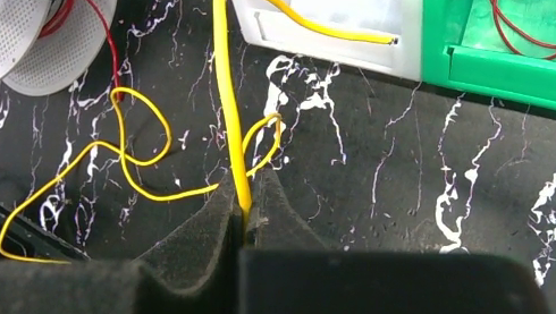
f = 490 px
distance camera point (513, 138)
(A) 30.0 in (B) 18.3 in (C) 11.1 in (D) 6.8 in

C

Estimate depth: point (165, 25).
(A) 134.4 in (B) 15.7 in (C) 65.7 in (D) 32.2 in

B

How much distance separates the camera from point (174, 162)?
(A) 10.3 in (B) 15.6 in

B

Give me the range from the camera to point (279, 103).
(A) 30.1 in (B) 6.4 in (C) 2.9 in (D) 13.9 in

D

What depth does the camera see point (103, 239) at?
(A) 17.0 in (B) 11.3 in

A

